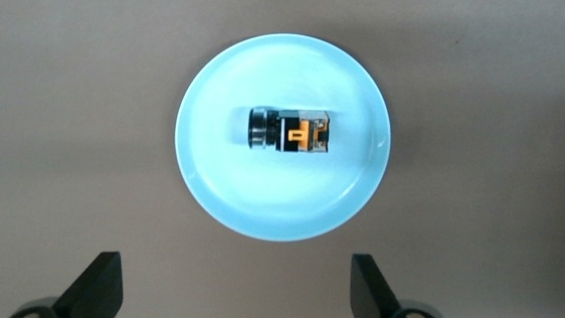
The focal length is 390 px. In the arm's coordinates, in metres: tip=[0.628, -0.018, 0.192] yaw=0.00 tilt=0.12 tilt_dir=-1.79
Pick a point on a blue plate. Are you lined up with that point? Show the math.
Blue plate: pixel (269, 193)
Where the gripper would land: (254, 151)
Error right in the image ≈ 0.013 m
Error up in the image ≈ -0.042 m
Image right, in the arm's axes = (cos(yaw), sin(yaw)) = (cos(0.00), sin(0.00)) = (1.000, 0.000)
Image up, in the arm's axes = (-sin(yaw), cos(yaw)) = (0.000, 1.000)
Move = error right · image right + error up · image up = 0.013 · (1.000, 0.000) + (-0.042) · (0.000, 1.000) = (0.013, -0.042) m
New position = tip + move = (0.628, -0.018) + (0.013, -0.042) = (0.641, -0.060) m
Distance to move = √(0.013² + (-0.042)²) = 0.044 m
Lined up (within 0.02 m)? 0.044 ≥ 0.02, so no
